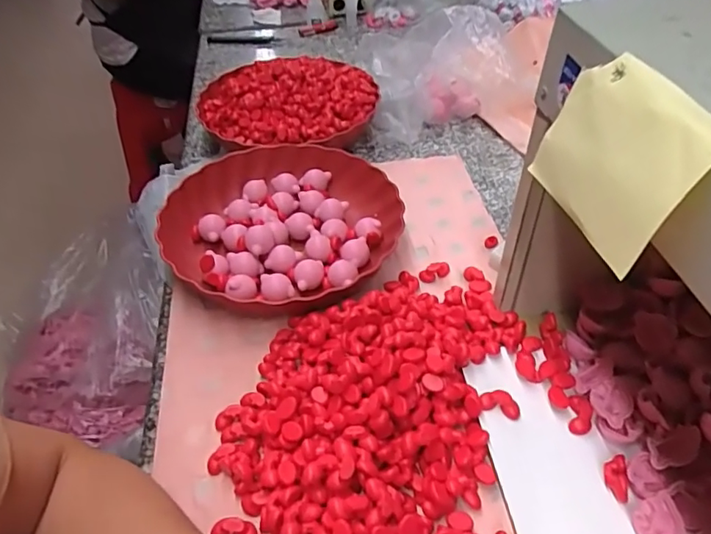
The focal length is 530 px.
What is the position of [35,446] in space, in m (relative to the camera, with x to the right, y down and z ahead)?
(-0.209, 0.117, 0.344)

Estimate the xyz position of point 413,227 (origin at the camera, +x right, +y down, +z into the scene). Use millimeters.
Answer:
(66, -45, 606)

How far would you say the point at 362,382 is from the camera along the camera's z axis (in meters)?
0.399

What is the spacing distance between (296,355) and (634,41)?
0.328 metres

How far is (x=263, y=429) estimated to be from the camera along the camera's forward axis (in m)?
0.395

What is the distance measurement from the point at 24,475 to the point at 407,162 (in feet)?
1.717

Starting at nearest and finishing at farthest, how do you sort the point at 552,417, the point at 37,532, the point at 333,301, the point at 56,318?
the point at 37,532
the point at 552,417
the point at 333,301
the point at 56,318

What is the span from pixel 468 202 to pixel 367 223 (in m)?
0.134

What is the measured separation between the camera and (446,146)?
70.0 cm

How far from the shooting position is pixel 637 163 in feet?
0.757

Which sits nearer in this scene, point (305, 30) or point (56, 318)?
point (305, 30)

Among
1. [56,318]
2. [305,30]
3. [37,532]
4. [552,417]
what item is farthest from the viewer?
[56,318]

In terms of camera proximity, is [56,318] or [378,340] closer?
[378,340]

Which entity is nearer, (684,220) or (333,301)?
(684,220)

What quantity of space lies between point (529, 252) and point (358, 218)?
217 mm

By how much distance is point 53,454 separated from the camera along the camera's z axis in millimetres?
345

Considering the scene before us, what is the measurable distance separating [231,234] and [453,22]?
41.0 cm

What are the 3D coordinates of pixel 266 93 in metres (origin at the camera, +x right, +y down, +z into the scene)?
(-0.115, -0.224, 0.682)

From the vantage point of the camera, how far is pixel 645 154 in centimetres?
22.7

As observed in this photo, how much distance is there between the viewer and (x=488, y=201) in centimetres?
61.8

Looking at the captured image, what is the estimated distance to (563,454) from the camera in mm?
398

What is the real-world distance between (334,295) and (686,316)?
27.9 cm

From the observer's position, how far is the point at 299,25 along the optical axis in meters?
1.056
